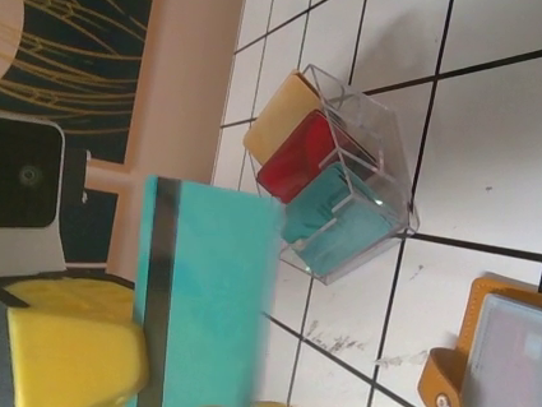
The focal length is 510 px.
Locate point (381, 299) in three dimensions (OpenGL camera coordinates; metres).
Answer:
(0.073, -0.064, -0.337)

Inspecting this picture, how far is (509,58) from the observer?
283 millimetres

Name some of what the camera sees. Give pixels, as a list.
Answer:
- clear box (338, 175)

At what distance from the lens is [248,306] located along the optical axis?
98mm

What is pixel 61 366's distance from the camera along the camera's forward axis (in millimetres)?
121

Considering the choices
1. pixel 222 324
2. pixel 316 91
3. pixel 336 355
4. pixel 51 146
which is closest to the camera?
pixel 222 324

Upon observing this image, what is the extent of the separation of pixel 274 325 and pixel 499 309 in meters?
0.250

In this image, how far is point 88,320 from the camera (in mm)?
124

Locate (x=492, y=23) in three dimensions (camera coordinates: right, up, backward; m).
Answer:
(0.123, 0.100, -0.299)

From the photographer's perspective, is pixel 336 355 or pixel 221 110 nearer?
pixel 336 355

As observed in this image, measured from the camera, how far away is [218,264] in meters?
0.103

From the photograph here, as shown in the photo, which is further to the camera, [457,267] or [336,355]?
[336,355]

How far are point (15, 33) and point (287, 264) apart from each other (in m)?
0.492

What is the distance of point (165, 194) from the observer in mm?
114

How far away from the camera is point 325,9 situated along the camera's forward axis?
18.88 inches

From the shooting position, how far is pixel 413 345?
304mm

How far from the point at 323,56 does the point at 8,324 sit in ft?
1.304

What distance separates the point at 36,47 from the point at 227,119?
27.5 centimetres
